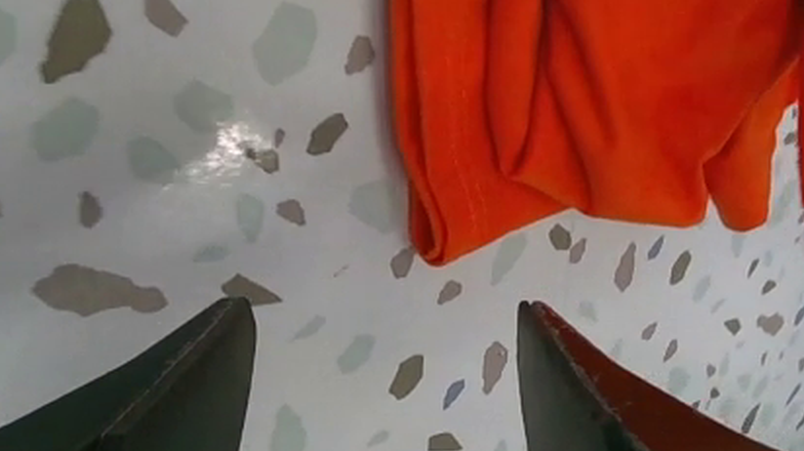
The orange cloth at <600, 12> is positioned to the gripper's right.
The forward offset of the orange cloth at <600, 12> from the gripper's fingertips along the tool axis is 0.10m.
